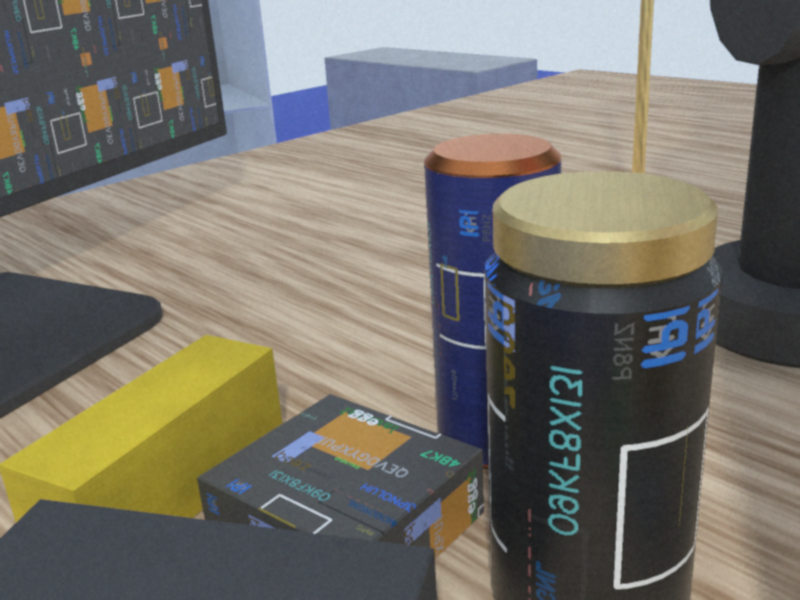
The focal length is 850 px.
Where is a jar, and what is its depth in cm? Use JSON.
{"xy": [599, 384], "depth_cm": 22.3}
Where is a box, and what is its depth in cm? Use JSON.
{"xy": [350, 479], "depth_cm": 31.1}
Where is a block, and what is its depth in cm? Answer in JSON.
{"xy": [154, 434], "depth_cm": 31.7}
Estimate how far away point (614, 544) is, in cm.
24.3
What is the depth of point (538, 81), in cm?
122.5
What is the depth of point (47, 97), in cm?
52.2
